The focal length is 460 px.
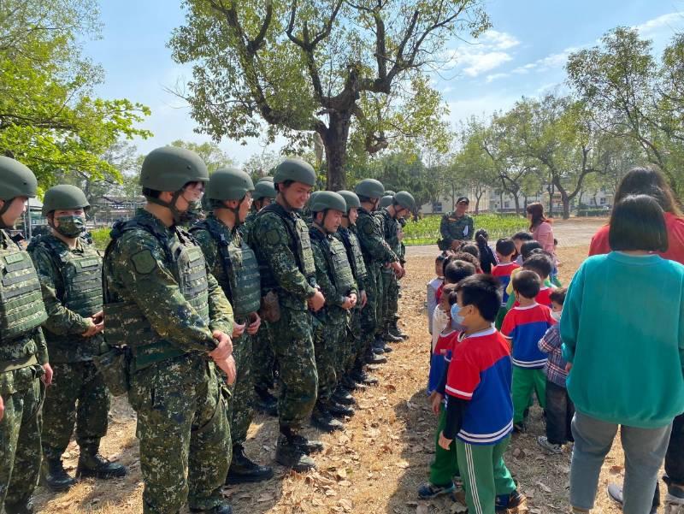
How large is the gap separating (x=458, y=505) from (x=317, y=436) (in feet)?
5.40

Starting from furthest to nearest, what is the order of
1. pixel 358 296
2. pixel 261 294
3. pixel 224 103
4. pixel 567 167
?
pixel 567 167, pixel 224 103, pixel 358 296, pixel 261 294

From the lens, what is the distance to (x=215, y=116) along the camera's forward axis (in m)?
12.9

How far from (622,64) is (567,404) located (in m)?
19.2

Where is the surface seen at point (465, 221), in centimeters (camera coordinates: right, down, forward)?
(260, -74, 973)

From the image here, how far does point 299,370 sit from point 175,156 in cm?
204

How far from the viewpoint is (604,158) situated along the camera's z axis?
169ft

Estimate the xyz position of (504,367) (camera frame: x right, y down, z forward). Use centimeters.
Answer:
(101, 69, 289)

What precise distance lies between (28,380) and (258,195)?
4500 mm

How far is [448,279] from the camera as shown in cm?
416

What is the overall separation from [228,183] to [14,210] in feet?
4.50

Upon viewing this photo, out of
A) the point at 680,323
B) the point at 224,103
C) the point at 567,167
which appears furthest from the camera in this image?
the point at 567,167

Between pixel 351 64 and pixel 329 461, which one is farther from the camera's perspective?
pixel 351 64

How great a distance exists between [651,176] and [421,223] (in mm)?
28672

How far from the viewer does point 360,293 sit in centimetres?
575

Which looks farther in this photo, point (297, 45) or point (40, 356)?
point (297, 45)

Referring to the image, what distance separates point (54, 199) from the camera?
395cm

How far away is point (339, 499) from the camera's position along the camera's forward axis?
3.62m

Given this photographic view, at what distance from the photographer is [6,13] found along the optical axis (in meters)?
11.8

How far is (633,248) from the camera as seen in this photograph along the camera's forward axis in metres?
2.56

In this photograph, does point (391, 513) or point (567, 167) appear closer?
point (391, 513)

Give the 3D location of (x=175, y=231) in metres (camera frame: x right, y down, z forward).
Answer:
(-0.99, -0.15, 2.76)

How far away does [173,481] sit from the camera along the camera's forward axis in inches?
99.4
